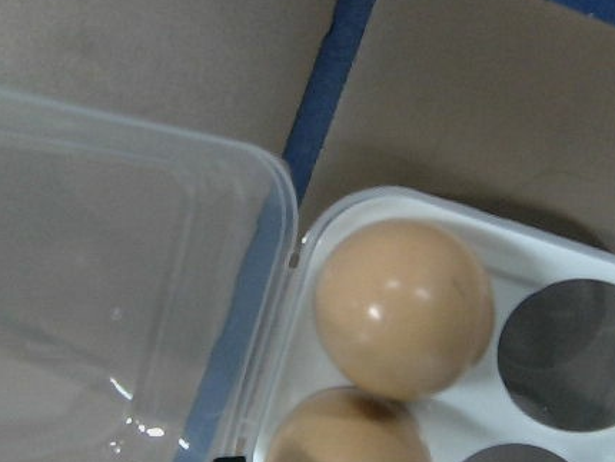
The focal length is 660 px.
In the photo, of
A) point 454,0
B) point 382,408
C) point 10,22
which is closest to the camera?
point 382,408

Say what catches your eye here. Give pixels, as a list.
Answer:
- open clear lid (62, 336)

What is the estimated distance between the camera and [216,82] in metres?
0.197

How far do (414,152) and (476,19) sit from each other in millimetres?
40

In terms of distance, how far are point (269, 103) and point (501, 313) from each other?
0.089m

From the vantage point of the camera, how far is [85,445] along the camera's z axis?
0.715 ft

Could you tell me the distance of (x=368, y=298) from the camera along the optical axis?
13.8 centimetres

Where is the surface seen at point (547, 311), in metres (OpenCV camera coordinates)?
(0.068, 0.023, 0.183)

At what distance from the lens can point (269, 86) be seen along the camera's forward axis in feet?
0.638

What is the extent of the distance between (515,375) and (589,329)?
2.5cm

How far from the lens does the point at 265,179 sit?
0.197 meters

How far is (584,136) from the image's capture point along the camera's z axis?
18.0cm

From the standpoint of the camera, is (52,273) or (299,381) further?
(52,273)

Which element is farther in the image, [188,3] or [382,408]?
[188,3]

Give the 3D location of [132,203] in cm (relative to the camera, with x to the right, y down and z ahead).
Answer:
(-5.2, -0.8, 20.4)

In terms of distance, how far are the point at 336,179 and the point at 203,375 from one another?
0.241 feet

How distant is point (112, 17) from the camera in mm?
200

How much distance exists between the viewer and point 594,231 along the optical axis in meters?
0.182
